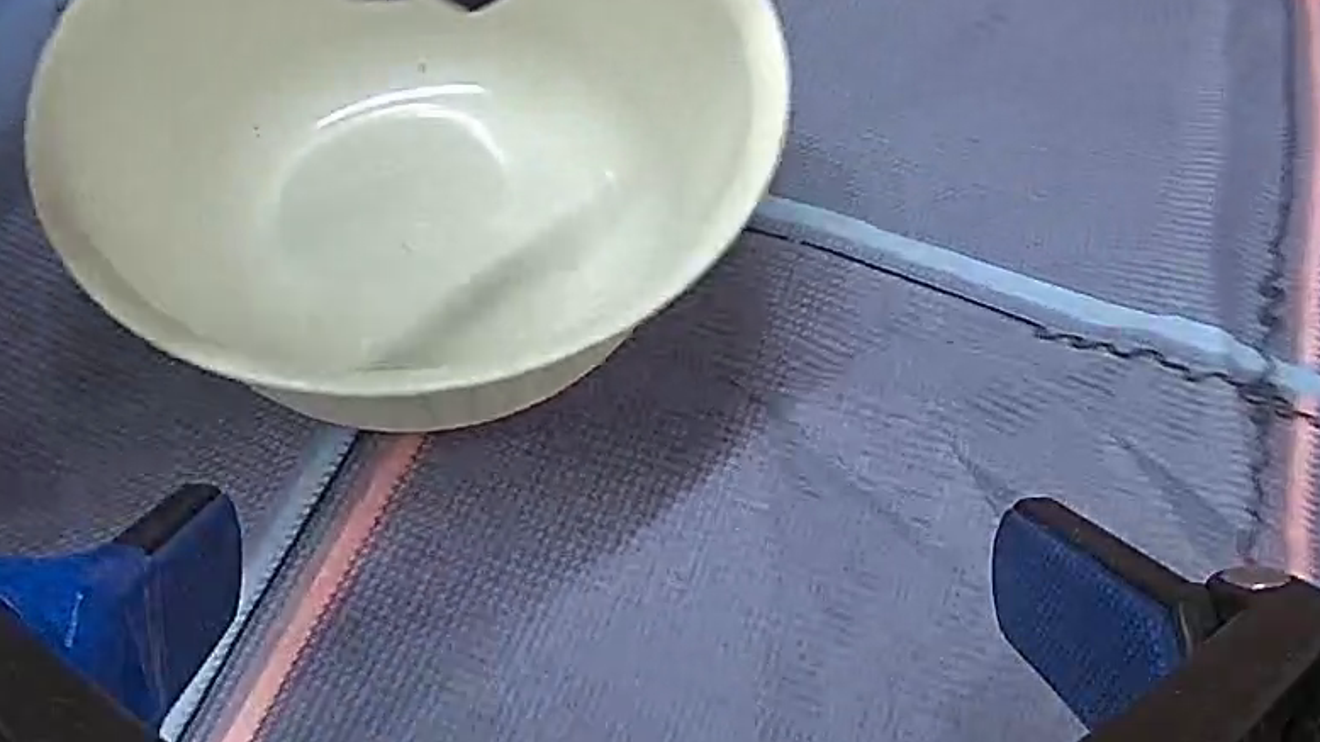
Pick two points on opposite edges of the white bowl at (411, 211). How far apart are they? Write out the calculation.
Actual span ~ 10.8 cm
Opposite edges: (37, 212), (788, 82)
Apparent span = sqrt((788 - 37)**2 + (212 - 82)**2) = 762 px
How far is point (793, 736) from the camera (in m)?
0.166
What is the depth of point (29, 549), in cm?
17.7
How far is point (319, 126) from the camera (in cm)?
22.4
